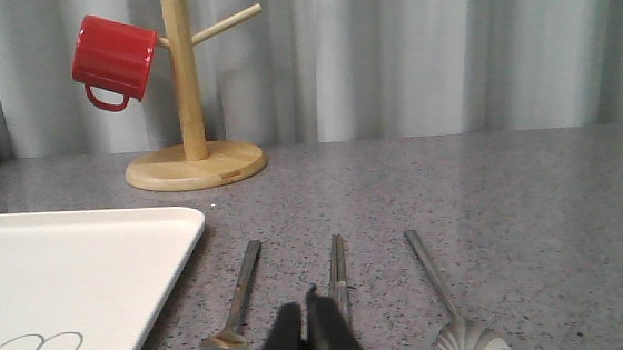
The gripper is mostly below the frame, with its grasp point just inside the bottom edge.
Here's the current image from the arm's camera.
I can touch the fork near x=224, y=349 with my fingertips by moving 4 centimeters to the left, 9 centimeters down and 12 centimeters forward.
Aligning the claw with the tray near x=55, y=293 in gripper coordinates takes 16 centimeters to the left and 12 centimeters down.
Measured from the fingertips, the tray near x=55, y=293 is 29 centimeters away.
